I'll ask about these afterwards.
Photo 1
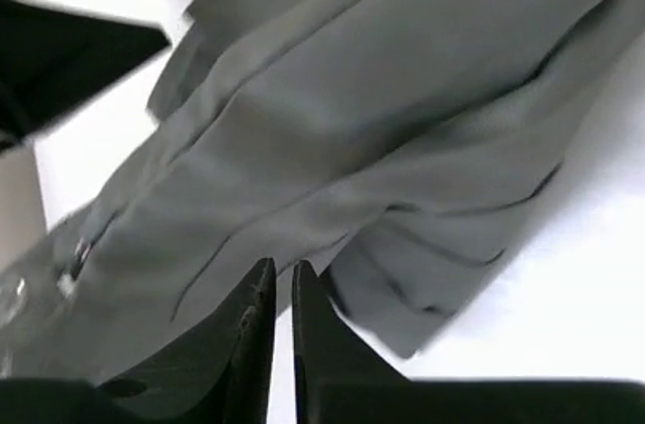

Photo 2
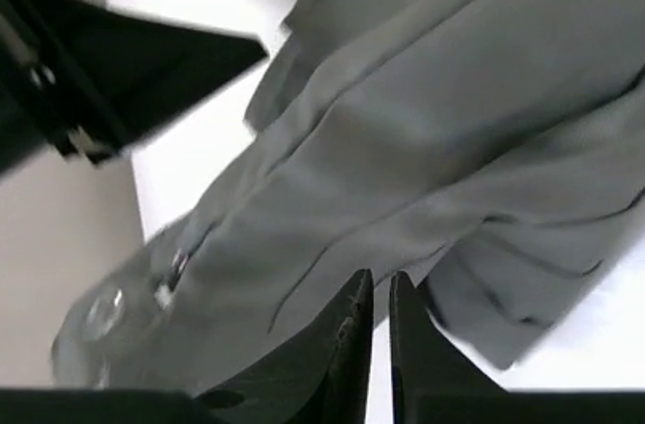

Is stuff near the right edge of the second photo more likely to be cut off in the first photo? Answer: no
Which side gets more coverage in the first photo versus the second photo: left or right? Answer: right
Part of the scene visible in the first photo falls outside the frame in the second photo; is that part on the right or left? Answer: right
